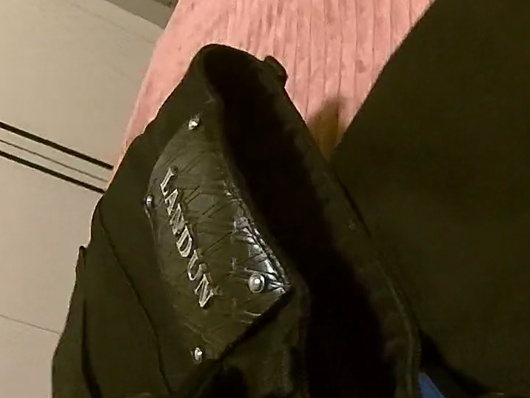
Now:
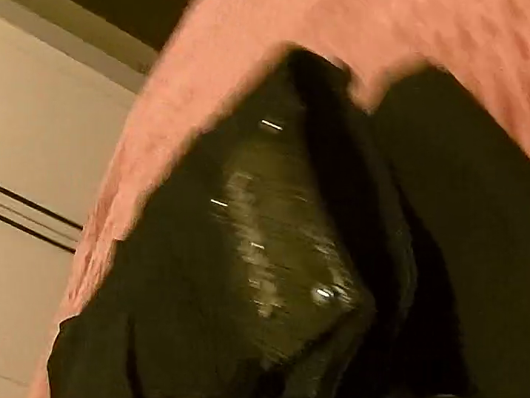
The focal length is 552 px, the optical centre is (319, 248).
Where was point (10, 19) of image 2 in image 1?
out of view
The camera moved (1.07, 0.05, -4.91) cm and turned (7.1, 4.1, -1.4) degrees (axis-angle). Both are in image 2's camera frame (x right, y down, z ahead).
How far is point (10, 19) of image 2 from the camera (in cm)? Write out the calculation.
In image 1: out of view, so can't triangulate
Depth by eye ≈ 122.7 cm
